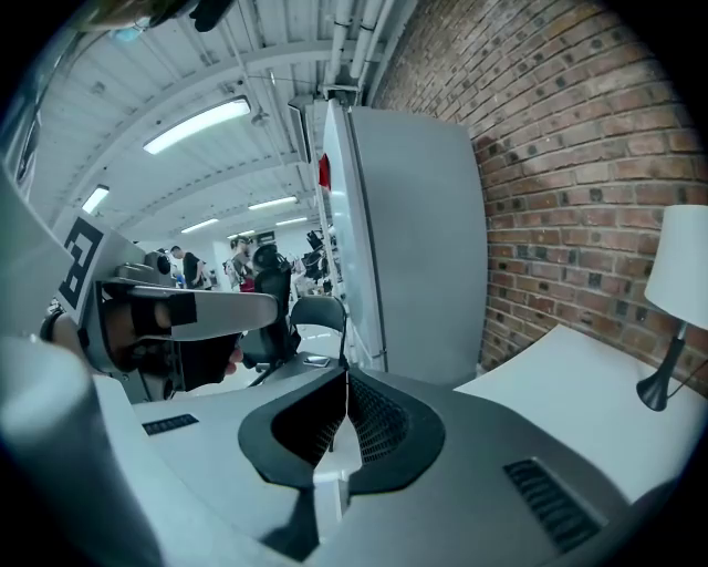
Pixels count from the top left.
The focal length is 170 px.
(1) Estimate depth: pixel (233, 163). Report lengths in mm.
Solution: 2103 mm.
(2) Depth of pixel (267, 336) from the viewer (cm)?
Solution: 101.2 cm.
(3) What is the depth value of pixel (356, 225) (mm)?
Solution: 443 mm.
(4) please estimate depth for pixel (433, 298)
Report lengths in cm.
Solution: 53.6 cm.
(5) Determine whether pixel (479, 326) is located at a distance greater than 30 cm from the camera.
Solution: Yep.
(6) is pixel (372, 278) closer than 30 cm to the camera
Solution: Nope.
